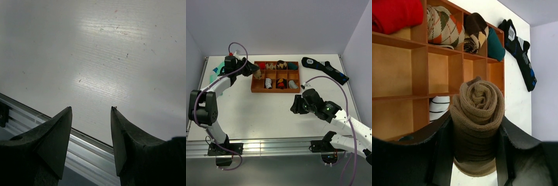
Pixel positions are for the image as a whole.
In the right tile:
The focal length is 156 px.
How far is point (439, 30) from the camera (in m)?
0.27
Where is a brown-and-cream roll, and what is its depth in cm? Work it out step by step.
Pixel: (475, 31)
Edge pixels: (476, 12), (476, 53)
Apparent size = 53 − 12 = 41 px
Actual size ≈ 8.2 cm
Depth = focal length × actual size ÷ apparent size = 156 × 8.2 ÷ 41 = 31.2 cm
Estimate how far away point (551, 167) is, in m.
0.03
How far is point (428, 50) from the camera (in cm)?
27.9
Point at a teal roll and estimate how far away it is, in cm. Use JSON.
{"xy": [495, 45], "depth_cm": 39.9}
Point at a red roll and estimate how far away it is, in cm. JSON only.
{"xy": [392, 12], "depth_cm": 19.9}
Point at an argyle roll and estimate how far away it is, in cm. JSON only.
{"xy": [445, 28], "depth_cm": 27.1}
